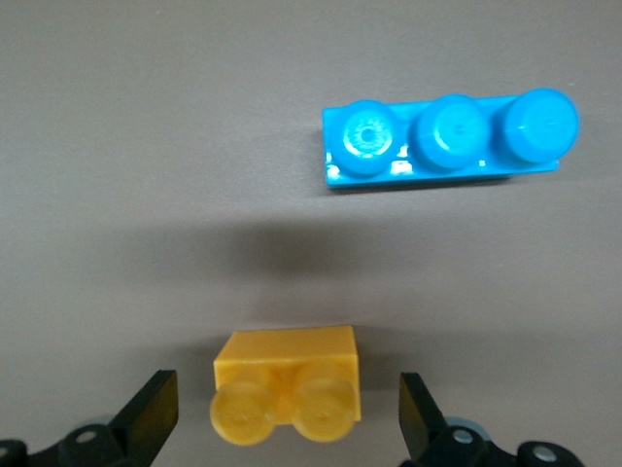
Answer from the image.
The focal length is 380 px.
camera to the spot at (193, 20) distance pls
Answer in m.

0.185 metres

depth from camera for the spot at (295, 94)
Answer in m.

0.187 metres

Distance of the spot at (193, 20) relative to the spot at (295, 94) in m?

0.062 metres

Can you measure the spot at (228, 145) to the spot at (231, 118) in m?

0.014 metres

